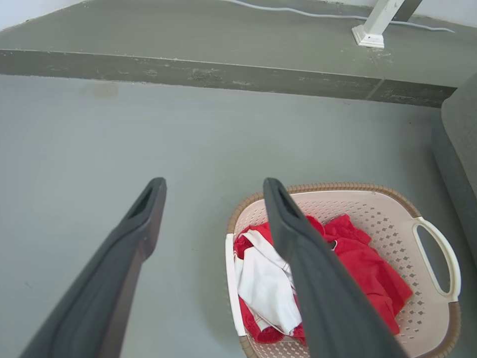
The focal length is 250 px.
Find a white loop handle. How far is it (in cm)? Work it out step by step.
Position in the image: (452, 294)
Edge pixels: (424, 219), (457, 301)
Apparent size = sqrt((457 - 424)^2 + (301 - 219)^2) = 88 px
Physical size ≈ 10.7 cm
Distance from the camera = focal length * physical size / apparent size = 250 * 10.7 / 88 = 30.4 cm
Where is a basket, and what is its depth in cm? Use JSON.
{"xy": [383, 213], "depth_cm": 38.1}
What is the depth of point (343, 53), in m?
0.611
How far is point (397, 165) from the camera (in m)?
0.549
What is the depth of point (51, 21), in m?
0.608
